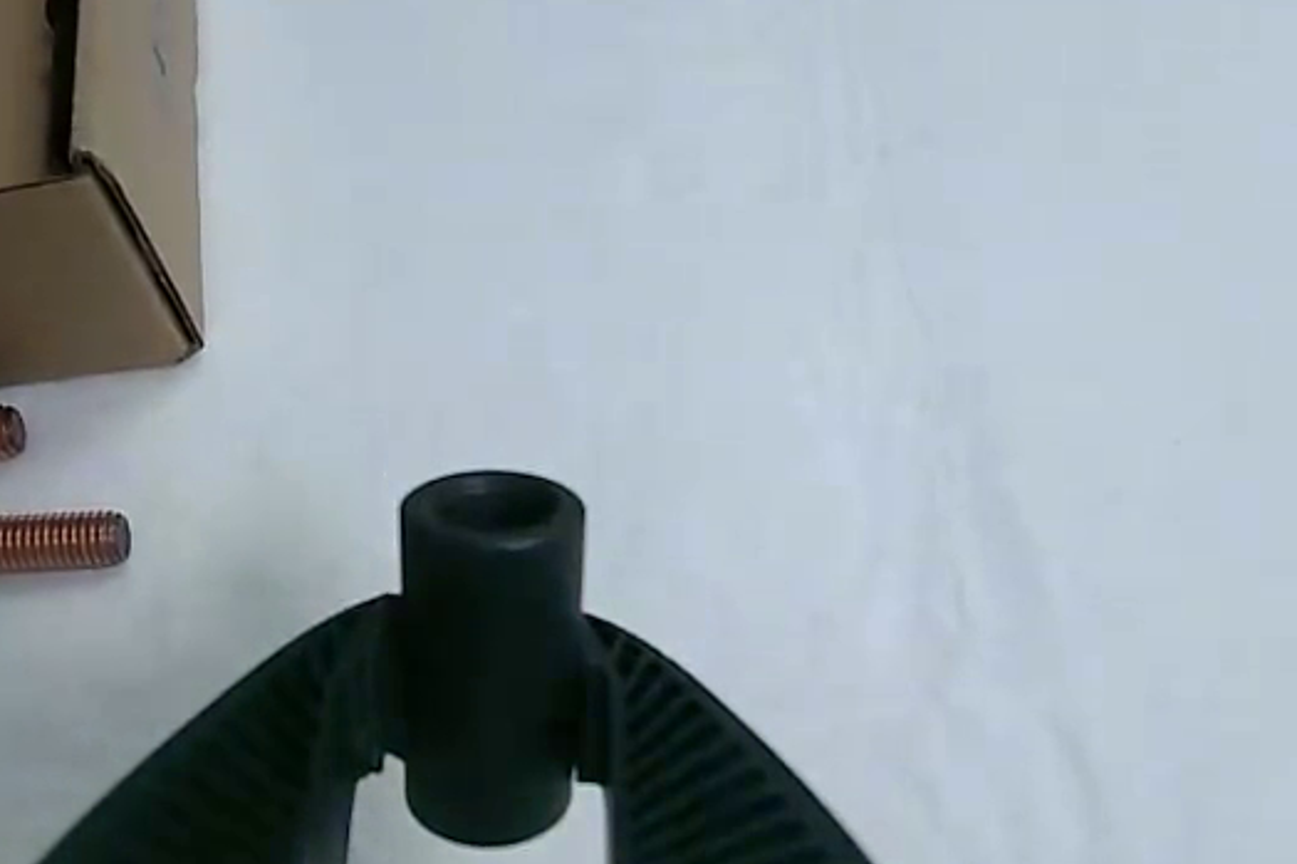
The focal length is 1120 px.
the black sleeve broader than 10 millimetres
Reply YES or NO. YES
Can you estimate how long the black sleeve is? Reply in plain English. 41 millimetres or so.
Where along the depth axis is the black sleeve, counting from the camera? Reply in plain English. It's about 111 millimetres away.
